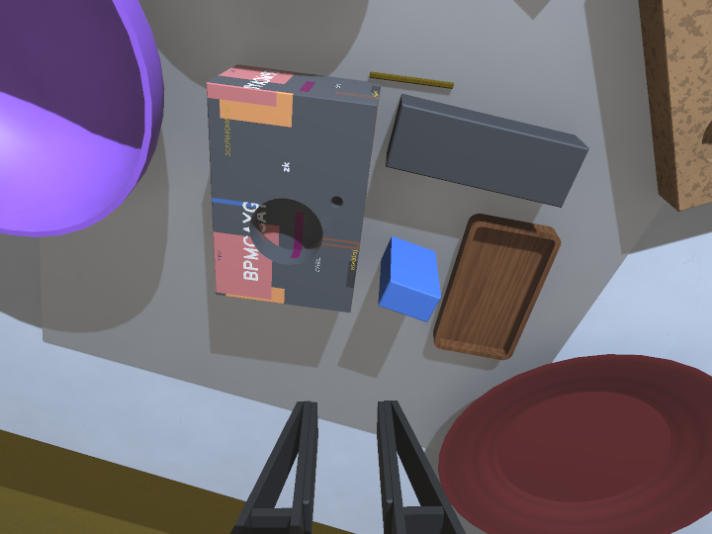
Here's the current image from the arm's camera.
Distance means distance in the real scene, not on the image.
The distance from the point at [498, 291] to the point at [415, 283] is 3.1 inches.
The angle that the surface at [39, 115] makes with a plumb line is 76°.
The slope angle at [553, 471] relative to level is 0°.
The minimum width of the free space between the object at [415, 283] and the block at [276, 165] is 0.6 inches.
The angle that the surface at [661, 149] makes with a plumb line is 0°.
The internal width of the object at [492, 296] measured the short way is 1.9 inches.
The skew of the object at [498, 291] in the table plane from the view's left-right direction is 80°.
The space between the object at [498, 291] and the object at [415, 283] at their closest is 0.6 inches.
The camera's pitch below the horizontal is 59°.
